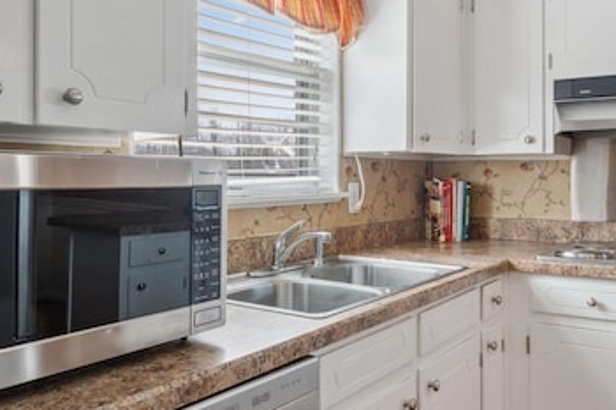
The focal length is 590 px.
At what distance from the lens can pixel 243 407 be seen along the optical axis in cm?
113

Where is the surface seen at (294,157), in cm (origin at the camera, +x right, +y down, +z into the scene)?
(-5, -19, 229)

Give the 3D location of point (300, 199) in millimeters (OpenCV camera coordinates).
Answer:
(-24, -23, 2196)

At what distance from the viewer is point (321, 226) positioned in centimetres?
232

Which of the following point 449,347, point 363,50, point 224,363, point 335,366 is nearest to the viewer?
point 224,363

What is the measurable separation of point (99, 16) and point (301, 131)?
50.2 inches

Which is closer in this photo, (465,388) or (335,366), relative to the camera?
(335,366)

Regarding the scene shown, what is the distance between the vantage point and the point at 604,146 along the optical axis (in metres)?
2.57

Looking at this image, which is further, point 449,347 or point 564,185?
point 564,185

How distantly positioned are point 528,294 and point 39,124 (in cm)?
178

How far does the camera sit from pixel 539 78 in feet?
8.15

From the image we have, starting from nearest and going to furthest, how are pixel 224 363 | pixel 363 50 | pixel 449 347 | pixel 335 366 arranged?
pixel 224 363, pixel 335 366, pixel 449 347, pixel 363 50

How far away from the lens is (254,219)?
2.04m

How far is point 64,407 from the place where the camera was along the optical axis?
93cm

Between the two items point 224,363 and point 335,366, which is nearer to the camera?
point 224,363

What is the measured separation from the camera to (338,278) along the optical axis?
2.20 metres

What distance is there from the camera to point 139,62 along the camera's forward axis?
122 centimetres

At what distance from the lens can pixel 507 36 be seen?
2.56 meters

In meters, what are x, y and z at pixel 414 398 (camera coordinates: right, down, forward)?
(0.31, 0.55, 1.69)

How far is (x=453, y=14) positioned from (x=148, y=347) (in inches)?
80.6

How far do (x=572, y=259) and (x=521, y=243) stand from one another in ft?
1.83

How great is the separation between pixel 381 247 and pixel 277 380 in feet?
4.77

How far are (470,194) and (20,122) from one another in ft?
7.65
